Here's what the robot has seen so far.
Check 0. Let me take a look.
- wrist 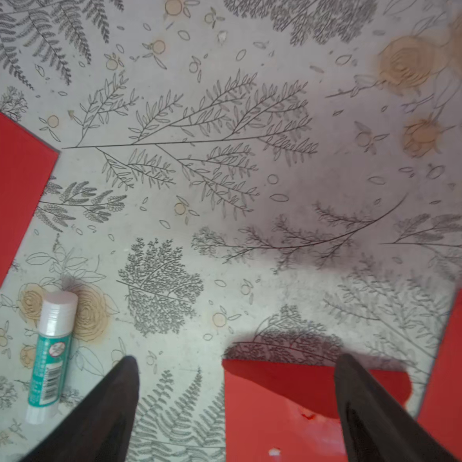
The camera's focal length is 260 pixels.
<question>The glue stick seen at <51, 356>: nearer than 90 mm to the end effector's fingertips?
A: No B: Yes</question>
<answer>A</answer>
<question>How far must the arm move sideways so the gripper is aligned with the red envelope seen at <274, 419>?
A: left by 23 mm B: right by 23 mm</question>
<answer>B</answer>
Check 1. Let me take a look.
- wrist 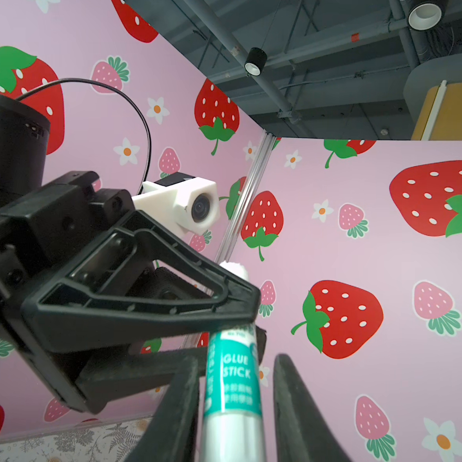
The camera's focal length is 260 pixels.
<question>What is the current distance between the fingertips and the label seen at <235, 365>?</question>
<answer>14 mm.</answer>
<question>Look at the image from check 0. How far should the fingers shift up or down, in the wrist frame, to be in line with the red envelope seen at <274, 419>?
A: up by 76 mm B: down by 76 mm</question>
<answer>B</answer>
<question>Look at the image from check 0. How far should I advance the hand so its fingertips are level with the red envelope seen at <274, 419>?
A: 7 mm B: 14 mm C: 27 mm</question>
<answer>C</answer>
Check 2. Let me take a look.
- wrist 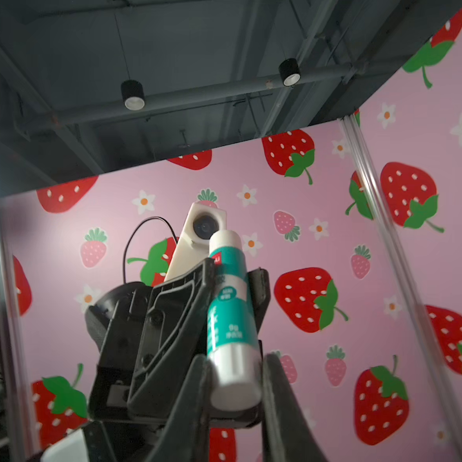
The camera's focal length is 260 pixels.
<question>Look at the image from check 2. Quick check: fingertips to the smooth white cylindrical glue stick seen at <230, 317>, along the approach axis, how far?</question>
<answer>9 mm.</answer>
